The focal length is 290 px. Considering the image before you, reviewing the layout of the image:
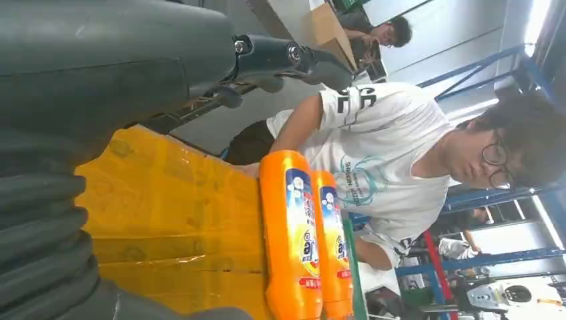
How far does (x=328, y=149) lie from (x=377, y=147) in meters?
0.125

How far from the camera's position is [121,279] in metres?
0.221

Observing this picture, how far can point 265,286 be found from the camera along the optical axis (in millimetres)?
384

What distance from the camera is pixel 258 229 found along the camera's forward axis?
16.13 inches

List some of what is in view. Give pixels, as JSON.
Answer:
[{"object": "sheet", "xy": [166, 221]}]

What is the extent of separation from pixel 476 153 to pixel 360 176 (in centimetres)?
26.7

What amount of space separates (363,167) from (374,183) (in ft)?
0.176

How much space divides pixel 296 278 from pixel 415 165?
47.8cm

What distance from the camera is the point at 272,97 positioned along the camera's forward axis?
109.6 cm

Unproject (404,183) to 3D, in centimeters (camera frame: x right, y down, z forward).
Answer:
(29.9, 5.7, 73.3)

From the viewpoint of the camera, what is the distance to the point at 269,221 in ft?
1.319

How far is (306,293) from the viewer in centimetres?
35.8

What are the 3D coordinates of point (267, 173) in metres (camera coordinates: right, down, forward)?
(-0.030, 0.017, 0.435)

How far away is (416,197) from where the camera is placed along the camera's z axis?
2.458 ft

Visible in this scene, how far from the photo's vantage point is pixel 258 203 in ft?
1.408
